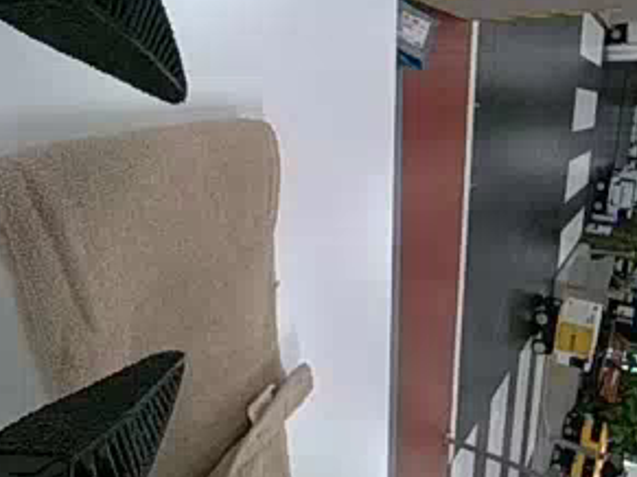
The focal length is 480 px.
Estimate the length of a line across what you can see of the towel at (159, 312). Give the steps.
Real span ≈ 17.5 cm
Edges: (27, 331), (274, 296)
Span in pixels = √((274 − 27)² + (331 − 296)²) = 249 px
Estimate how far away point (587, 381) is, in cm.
1002.6
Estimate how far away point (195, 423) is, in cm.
35.8
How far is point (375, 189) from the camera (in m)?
0.54
